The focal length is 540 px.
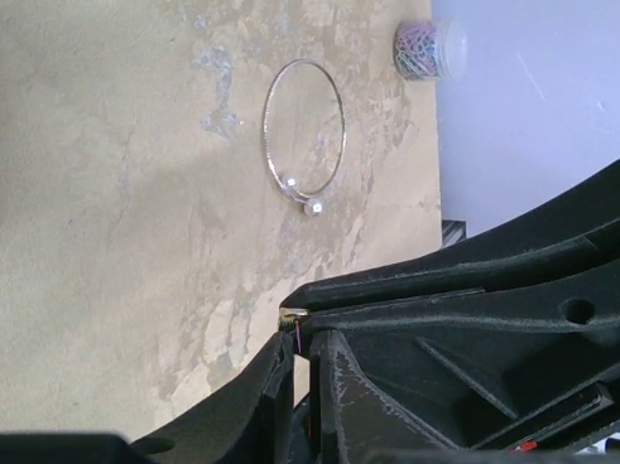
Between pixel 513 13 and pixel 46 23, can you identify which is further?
pixel 513 13

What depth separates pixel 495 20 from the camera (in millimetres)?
611

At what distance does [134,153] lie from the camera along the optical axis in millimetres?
300

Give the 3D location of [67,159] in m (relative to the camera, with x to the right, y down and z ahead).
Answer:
(-0.117, -0.035, 0.269)

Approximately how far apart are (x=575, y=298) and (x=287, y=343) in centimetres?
8.2

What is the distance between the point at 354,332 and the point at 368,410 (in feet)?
0.193

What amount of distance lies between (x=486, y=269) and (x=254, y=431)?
0.100 metres

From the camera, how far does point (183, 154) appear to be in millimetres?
328

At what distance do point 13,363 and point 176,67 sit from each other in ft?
0.583

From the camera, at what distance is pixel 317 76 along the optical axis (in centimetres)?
43.3

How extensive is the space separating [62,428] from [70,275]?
0.079m

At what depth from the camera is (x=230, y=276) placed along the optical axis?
0.373 m

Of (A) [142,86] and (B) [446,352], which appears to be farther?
(A) [142,86]

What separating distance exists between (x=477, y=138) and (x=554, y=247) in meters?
0.549

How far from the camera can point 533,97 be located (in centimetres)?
62.0

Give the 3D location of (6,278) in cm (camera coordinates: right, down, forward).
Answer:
(-13.7, 2.1, 25.0)

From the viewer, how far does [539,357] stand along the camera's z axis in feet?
0.528

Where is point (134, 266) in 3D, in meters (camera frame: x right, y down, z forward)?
(-0.098, 0.020, 0.308)

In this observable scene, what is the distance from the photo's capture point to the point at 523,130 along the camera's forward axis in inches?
25.20

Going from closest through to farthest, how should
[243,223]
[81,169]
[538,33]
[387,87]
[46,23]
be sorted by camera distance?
[46,23]
[81,169]
[243,223]
[387,87]
[538,33]

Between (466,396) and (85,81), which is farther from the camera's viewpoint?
(85,81)

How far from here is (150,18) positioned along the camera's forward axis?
0.299 meters

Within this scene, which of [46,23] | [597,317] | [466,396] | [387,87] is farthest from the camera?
[387,87]
